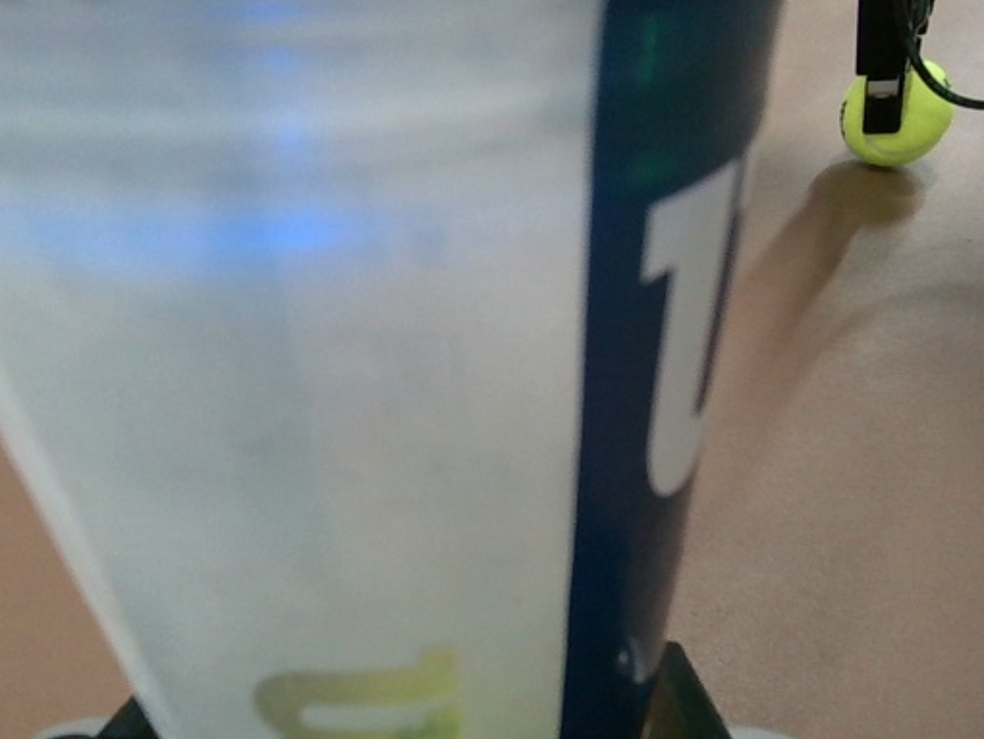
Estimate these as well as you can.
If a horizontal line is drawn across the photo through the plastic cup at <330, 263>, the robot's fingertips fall below it.
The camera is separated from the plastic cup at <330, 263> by 77 mm.
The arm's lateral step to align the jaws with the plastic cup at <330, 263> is 5 mm left.
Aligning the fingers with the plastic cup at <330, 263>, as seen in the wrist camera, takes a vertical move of 84 mm up.
